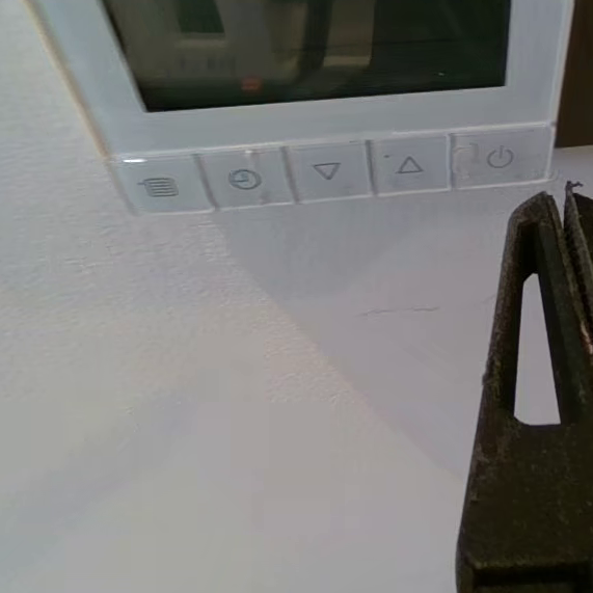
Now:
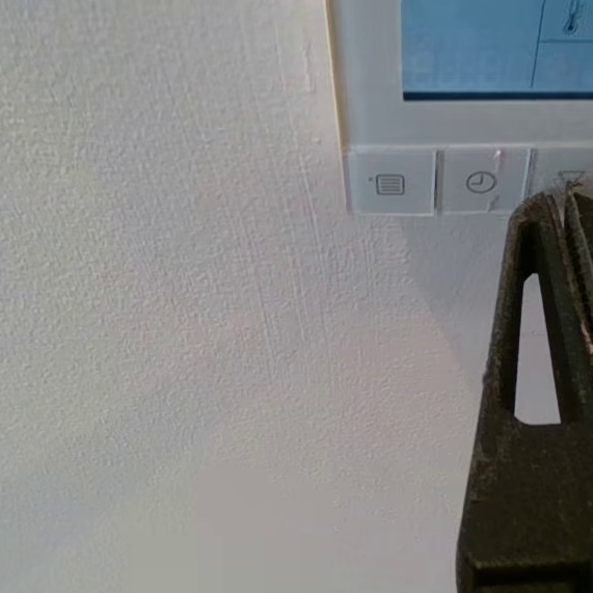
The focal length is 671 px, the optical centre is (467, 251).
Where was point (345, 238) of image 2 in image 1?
[166, 236]
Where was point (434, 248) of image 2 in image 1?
[254, 240]
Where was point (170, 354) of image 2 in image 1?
[32, 353]
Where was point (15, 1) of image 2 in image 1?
out of view
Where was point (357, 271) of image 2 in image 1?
[188, 266]
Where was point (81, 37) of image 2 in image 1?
out of view
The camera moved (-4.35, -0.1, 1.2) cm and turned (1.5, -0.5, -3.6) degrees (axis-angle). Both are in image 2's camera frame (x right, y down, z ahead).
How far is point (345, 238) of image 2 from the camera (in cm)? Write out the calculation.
Same point in image 1: (166, 236)
Lens distortion: small
Without the rotation = (166, 236) rotated by (-1.5, 0.5, 3.6) degrees = (174, 235)
Disparity in x = 174 - 345 = -171 px
Pixels from centre = 174 - 467 = -293 px
Depth = (focal length × move right - pixels from centre × move ahead) / disparity = (671 × (-4.35) - (-293) × 1.2) / (-171) = (-2918.85 - (-351.6)) / (-171) = -2567.25 / (-171) = 15.0 cm
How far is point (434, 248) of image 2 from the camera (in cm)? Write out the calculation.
Same point in image 1: (254, 240)
Lens distortion: small
Without the rotation = (254, 240) rotated by (-1.5, 0.5, 3.6) degrees = (261, 244)
Disparity in x = 261 - 434 = -173 px
Pixels from centre = 261 - 467 = -206 px
Depth = (focal length × move right - pixels from centre × move ahead) / disparity = (671 × (-4.35) - (-206) × 1.2) / (-173) = (-2918.85 - (-247.2)) / (-173) = -2671.65 / (-173) = 15.4 cm
